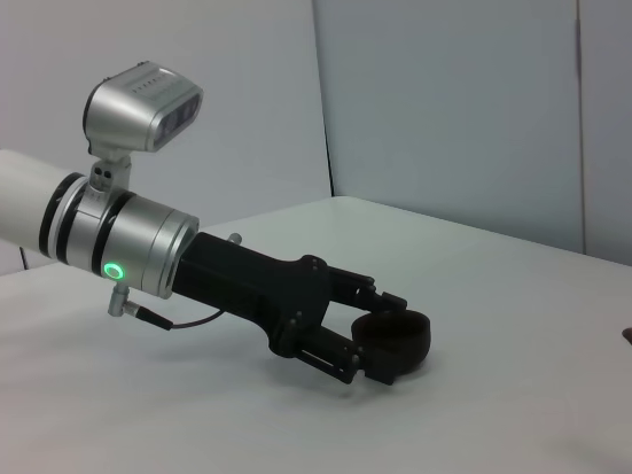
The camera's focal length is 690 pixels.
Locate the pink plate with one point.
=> Not in this picture
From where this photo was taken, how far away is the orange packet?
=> Orange packet not found
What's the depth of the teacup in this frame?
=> Approx. 46.9 cm
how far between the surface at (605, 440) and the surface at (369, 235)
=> Approx. 42.2 cm
